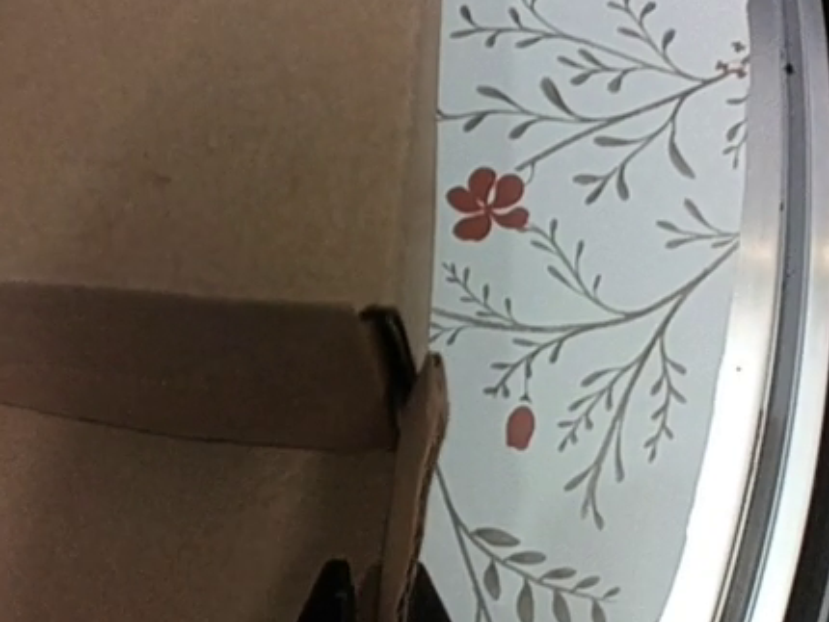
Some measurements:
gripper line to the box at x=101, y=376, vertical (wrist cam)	2.7 centimetres up.
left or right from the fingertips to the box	Left.
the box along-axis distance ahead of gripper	1.8 centimetres.
